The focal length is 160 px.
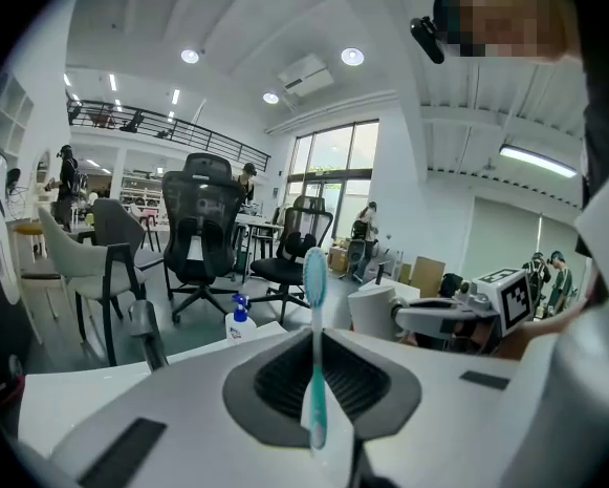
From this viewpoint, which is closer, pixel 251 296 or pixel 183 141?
pixel 251 296

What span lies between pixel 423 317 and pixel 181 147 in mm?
6164

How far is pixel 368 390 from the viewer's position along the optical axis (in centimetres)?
5.4

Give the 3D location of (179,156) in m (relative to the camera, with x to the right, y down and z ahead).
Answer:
(-3.828, -2.680, 3.855)

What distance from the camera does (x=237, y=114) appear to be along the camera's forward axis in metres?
4.694

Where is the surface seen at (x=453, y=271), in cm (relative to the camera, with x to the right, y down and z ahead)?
(297.8, 52.5, 240.5)

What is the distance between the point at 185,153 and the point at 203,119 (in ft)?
4.525

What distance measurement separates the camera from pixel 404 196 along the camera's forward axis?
3109mm

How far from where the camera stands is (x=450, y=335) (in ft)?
0.420

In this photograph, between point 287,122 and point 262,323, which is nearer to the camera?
point 262,323

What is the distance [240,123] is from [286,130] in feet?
5.815

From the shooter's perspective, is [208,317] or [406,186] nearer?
[208,317]

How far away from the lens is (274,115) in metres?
5.552

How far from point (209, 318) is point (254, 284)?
81.1 centimetres

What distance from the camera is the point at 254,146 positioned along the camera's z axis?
5564mm

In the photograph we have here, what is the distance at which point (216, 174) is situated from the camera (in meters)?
0.849

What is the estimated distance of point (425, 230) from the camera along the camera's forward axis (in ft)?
9.249

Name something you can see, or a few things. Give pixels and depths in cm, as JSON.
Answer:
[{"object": "teal toothbrush", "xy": [313, 329], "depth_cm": 9.6}]
